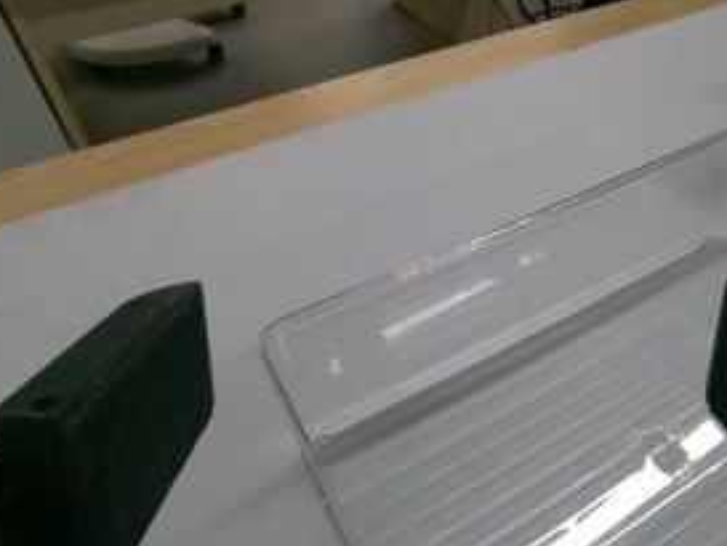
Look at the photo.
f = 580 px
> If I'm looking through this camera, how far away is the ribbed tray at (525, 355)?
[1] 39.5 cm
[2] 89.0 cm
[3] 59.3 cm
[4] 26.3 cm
4
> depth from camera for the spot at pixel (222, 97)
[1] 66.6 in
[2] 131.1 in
1
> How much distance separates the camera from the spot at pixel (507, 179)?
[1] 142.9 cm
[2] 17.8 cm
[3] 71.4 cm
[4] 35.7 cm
4
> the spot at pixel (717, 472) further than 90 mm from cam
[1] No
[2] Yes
2
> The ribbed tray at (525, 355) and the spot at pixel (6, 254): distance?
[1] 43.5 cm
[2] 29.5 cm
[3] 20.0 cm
2
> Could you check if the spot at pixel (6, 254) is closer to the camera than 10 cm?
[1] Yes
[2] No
2
